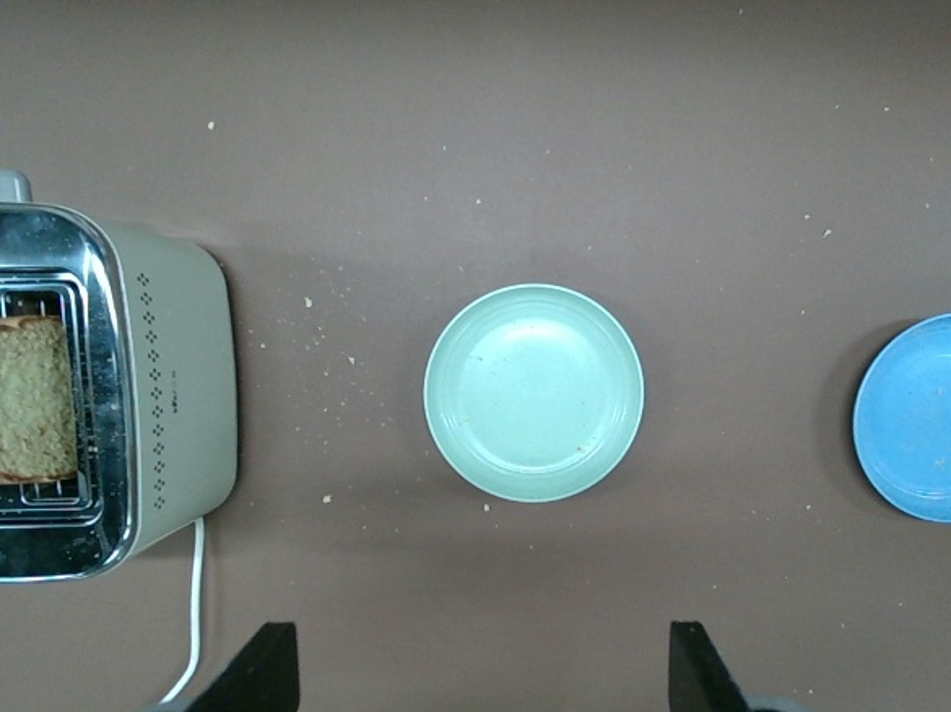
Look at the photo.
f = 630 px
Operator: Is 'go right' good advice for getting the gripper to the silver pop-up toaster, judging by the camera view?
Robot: no
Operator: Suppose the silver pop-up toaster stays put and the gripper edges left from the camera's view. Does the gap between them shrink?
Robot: yes
